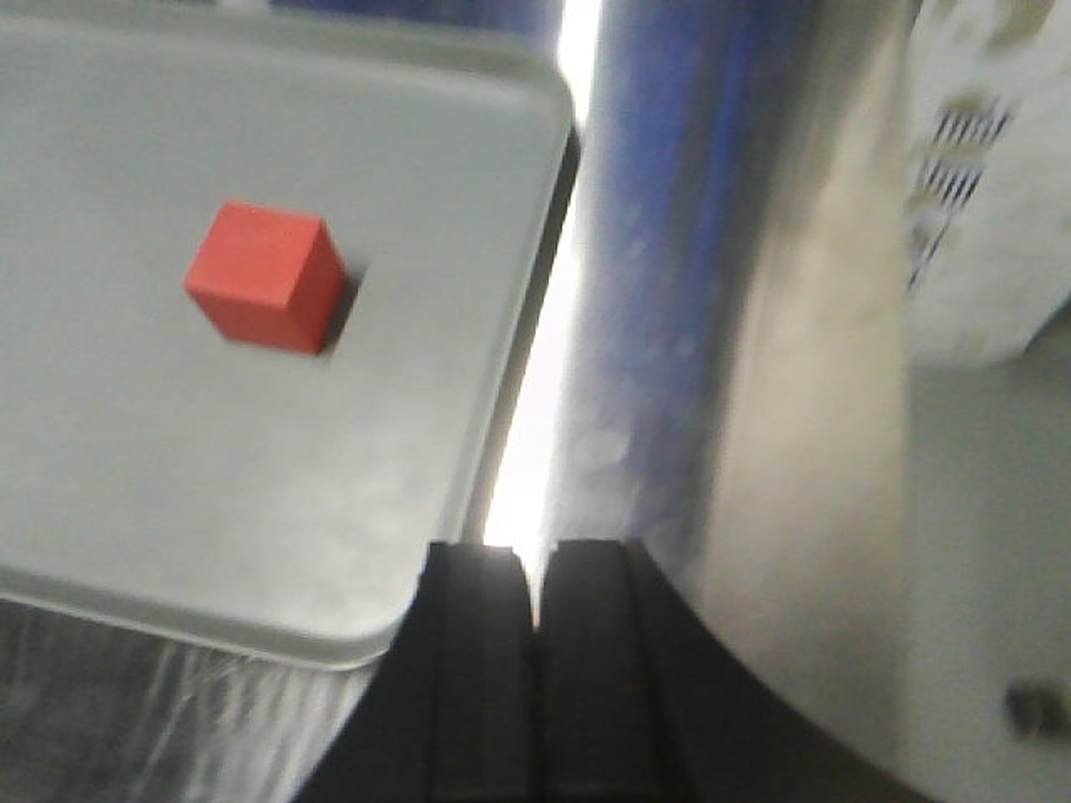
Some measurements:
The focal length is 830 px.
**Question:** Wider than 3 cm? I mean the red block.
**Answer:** yes

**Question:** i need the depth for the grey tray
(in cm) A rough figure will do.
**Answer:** Maybe 28 cm.

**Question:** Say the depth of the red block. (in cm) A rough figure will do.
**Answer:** That's 27 cm.

